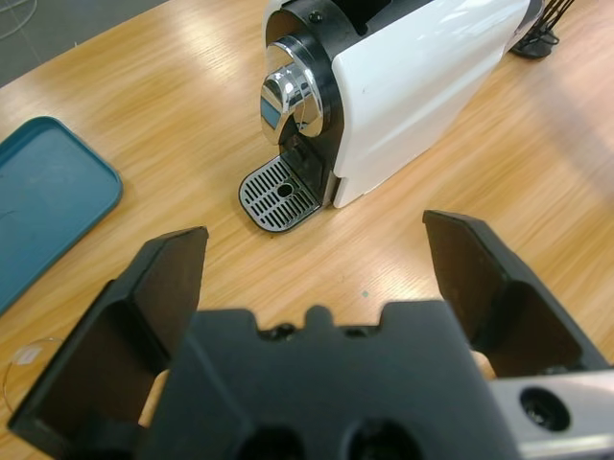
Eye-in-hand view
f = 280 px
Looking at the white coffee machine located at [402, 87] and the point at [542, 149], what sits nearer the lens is the white coffee machine located at [402, 87].
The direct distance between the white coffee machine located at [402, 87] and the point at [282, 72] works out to 8.0 cm.
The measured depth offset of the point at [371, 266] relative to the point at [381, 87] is 17.5 cm.
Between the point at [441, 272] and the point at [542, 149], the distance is 44.4 cm.
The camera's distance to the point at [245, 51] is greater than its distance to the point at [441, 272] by 30.4 cm.
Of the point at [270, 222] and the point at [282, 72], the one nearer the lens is the point at [282, 72].
